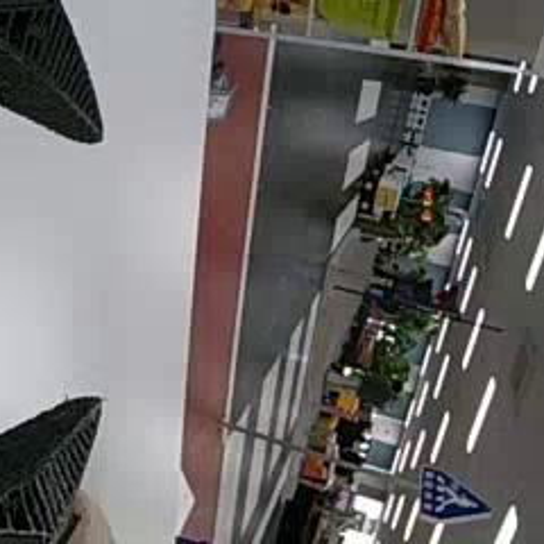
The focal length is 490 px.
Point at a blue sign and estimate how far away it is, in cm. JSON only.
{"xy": [447, 499], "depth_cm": 326.9}
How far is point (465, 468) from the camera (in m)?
7.408
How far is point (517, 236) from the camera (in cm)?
782.2
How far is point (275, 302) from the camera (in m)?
4.533
